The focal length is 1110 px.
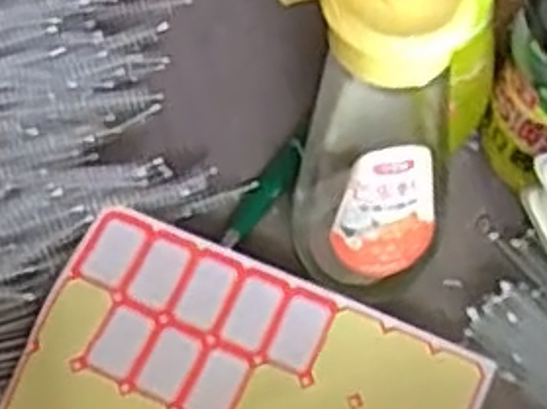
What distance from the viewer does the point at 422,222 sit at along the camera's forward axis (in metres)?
0.470

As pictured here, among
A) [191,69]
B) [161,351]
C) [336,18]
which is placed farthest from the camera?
[191,69]

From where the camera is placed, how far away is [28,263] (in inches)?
20.57

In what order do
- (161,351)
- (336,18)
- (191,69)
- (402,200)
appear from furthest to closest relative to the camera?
(191,69) > (161,351) > (402,200) > (336,18)

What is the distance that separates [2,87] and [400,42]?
23.7 centimetres

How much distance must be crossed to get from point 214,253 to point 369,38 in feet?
0.598

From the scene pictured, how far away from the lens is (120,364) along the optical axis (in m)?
0.503

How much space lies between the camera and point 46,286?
520mm

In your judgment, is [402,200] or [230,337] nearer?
[402,200]

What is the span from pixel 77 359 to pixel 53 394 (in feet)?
0.060

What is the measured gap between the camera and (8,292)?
0.520m

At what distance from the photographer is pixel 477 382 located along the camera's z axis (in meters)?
0.497

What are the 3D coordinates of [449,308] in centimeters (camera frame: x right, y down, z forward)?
(8.6, 5.1, 53.9)

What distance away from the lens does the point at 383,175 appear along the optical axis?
0.440 metres

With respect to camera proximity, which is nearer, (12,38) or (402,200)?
(402,200)

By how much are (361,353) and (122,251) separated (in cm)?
12.2

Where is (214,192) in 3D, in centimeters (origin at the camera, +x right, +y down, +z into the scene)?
(-2.9, -0.6, 56.0)

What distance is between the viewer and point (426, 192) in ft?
1.493

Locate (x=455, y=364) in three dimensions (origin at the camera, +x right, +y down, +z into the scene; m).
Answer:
(0.082, 0.073, 0.500)

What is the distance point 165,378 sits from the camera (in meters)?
0.502

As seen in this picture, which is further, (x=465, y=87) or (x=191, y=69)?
(x=191, y=69)

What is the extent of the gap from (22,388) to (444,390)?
0.188m

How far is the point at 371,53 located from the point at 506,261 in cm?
20.2
